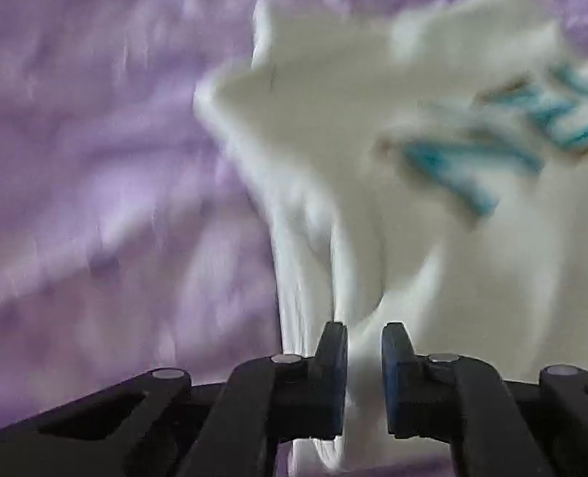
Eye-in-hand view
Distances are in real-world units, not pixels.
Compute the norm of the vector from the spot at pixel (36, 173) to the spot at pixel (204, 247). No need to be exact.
114 mm

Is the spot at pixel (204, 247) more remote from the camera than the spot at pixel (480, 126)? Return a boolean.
False

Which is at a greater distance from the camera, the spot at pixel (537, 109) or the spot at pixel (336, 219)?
The spot at pixel (537, 109)

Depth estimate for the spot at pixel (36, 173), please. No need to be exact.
272 mm

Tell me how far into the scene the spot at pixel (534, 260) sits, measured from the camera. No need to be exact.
223 mm

